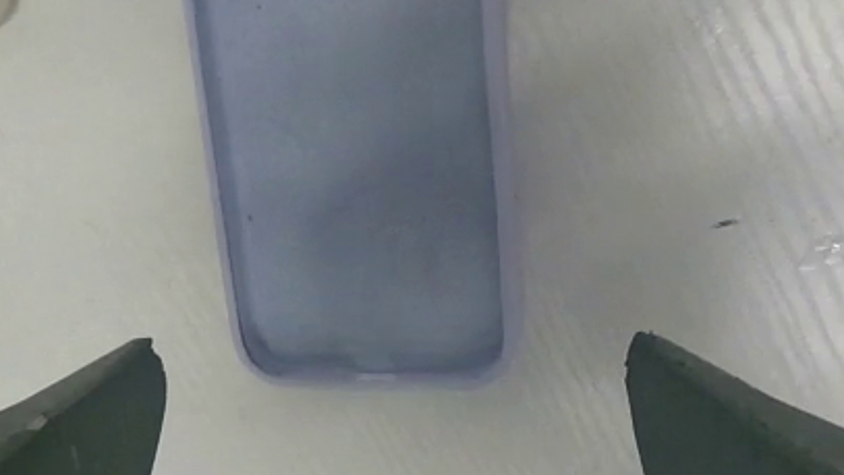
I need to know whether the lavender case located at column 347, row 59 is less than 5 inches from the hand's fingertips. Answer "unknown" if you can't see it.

yes

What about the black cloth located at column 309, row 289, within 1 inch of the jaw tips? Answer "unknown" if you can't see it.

unknown

